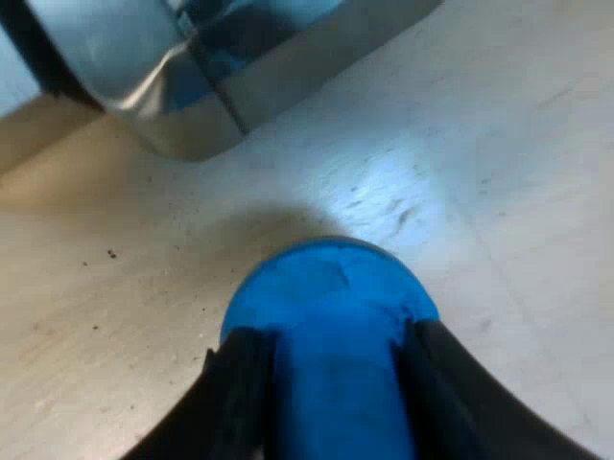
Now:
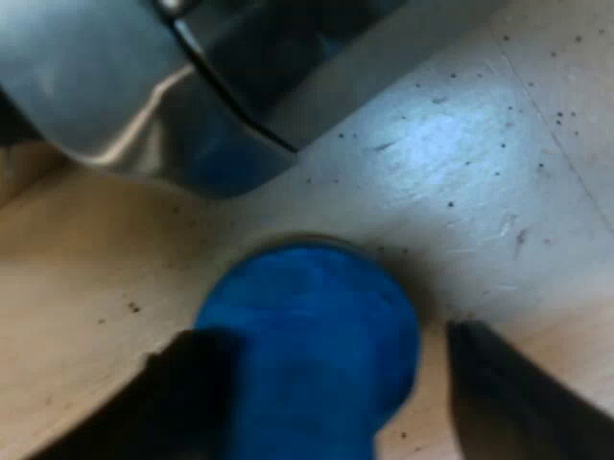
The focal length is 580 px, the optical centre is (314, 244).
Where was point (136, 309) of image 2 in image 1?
[113, 255]
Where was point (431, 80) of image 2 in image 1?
[341, 99]
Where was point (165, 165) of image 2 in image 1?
[162, 113]
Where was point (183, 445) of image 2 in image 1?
on the gripper
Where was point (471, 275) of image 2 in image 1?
[368, 243]
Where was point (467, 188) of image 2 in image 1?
[365, 178]
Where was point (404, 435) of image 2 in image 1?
hidden
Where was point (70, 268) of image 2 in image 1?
[64, 220]
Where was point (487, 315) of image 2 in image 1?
hidden
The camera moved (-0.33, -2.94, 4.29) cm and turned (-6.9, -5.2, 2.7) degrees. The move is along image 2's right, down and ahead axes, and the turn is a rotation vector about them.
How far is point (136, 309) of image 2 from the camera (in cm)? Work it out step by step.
In image 1: (113, 255)
Lens distortion: small
Corrected for the turn = (113, 255) rotated by (6.9, 5.2, -2.7) degrees = (169, 194)
Disparity in y = 194 - 309 = -115 px
Pixels from centre = 194 - 244 = -50 px
Depth = (focal length * move down - pixels from centre * move ahead) / disparity = (580 * (-2.94) - (-50) * 4.29) / (-115) = (-1705.2 - (-214.5)) / (-115) = -1490.7 / (-115) = 13.0 cm
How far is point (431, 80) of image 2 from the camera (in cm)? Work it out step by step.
In image 1: (341, 99)
Lens distortion: small
Corrected for the turn = (341, 99) rotated by (6.9, 5.2, -2.7) degrees = (387, 18)
Disparity in y = 18 - 80 = -62 px
Pixels from centre = 18 - 244 = -226 px
Depth = (focal length * move down - pixels from centre * move ahead) / disparity = (580 * (-2.94) - (-226) * 4.29) / (-62) = (-1705.2 - (-969.54)) / (-62) = -735.66 / (-62) = 11.9 cm
